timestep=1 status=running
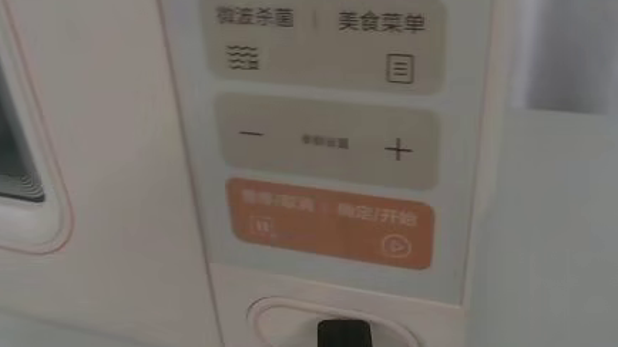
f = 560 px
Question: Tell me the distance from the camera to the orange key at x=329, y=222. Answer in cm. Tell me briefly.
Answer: Looks like 15.5 centimetres.

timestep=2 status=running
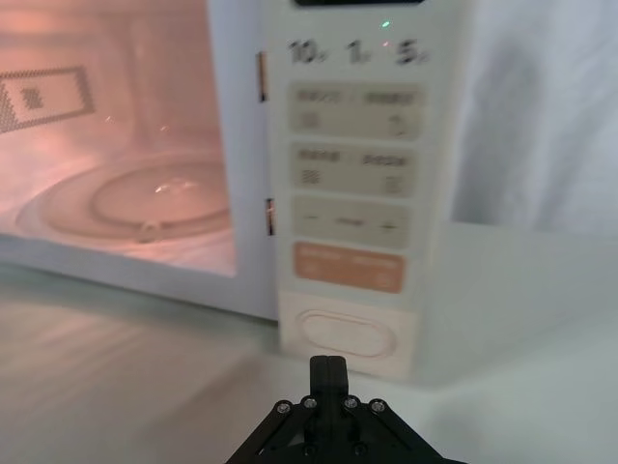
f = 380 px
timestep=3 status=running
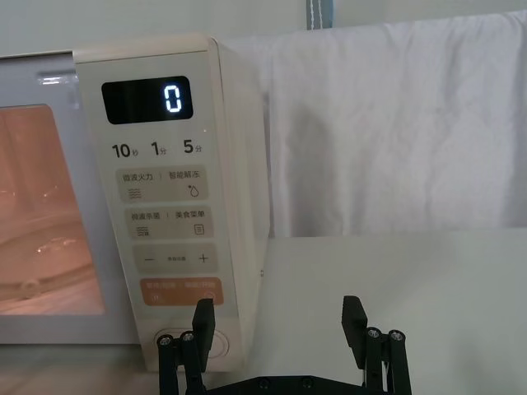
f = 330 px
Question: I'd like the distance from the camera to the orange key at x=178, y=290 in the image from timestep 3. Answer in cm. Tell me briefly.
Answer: Close to 22.8 centimetres.

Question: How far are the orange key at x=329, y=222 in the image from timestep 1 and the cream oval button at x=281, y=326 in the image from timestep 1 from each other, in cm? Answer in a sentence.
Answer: I'd say 4.9 centimetres.

